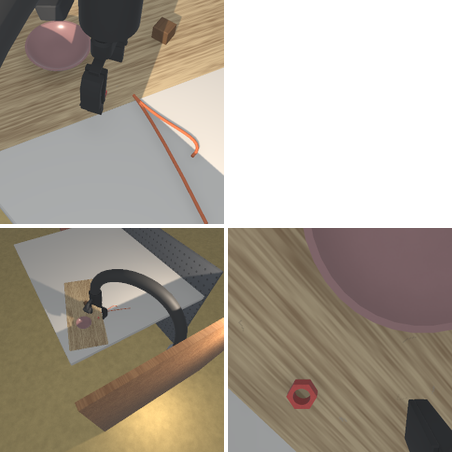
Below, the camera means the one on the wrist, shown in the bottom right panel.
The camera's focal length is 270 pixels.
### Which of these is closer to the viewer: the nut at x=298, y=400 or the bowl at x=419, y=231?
The bowl, by the look of it.

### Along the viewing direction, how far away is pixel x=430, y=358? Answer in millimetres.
131mm or so.

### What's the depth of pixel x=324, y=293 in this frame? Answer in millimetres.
Pixel x=324, y=293 sits about 122mm away.

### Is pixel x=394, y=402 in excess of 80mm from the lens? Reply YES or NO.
YES

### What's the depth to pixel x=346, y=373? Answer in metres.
Pixel x=346, y=373 sits about 0.13m away.

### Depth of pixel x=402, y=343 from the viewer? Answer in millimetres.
About 128mm from the camera.

